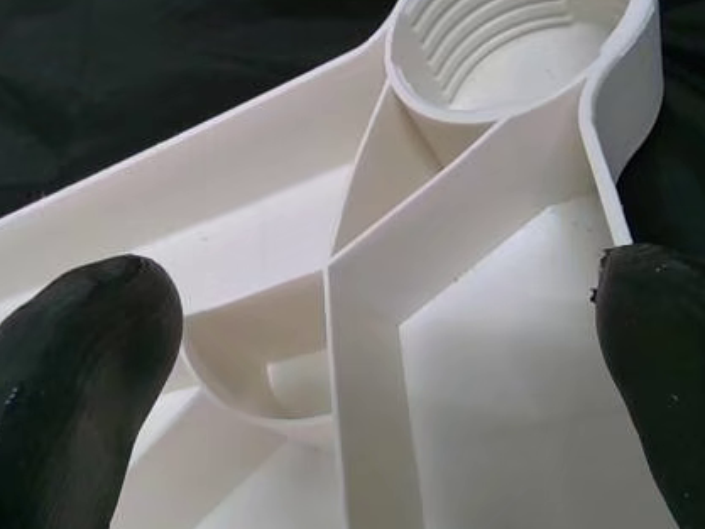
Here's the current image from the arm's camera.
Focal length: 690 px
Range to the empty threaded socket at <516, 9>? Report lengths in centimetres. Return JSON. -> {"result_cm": 16}
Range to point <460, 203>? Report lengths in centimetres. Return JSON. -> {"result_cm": 15}
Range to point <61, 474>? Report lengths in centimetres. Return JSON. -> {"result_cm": 7}
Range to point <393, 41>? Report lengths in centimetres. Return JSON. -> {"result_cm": 16}
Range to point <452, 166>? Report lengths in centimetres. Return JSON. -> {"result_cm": 14}
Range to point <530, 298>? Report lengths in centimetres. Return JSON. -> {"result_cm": 15}
